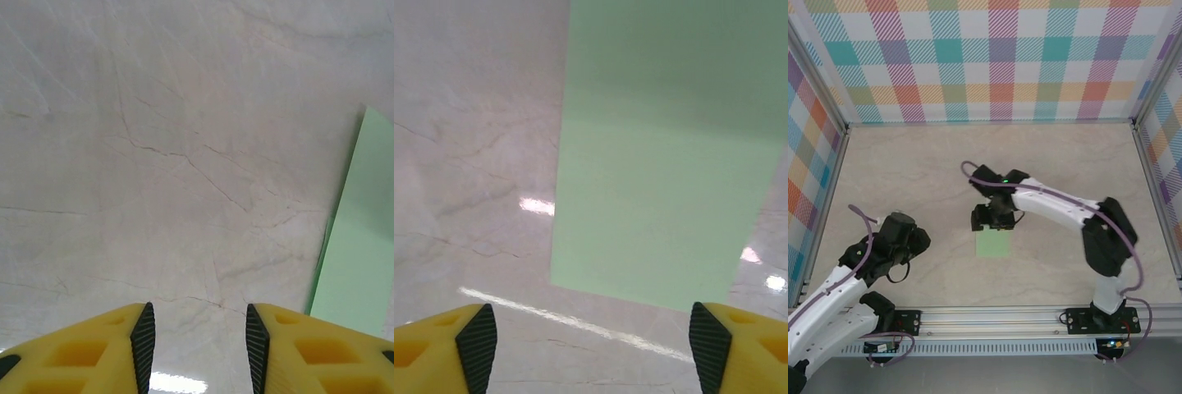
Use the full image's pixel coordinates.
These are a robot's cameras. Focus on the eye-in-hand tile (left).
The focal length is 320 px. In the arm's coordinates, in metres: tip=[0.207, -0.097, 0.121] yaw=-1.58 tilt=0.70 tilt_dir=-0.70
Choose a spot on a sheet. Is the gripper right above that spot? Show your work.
Sheet: at (366, 238)
Spot straight below the gripper: (111, 270)
Offset right in the picture: about 0.222 m
Offset up in the picture: about 0.010 m
Picture right, in the arm's axes = (cos(yaw), sin(yaw)) = (cos(-1.58), sin(-1.58)) = (-0.009, -1.000)
Picture up, in the arm's axes = (-sin(yaw), cos(yaw)) = (1.000, -0.009)
Move = offset right * picture right + offset up * picture up = 0.222 * (-0.009, -1.000) + 0.010 * (1.000, -0.009) = (0.008, -0.222) m
Goal = tip + move = (0.207, -0.097) + (0.008, -0.222) = (0.215, -0.319) m
Distance to move = sqrt(0.008^2 + (-0.222)^2) = 0.222 m
Lined up (within 0.02 m)? 0.222 >= 0.02, so no
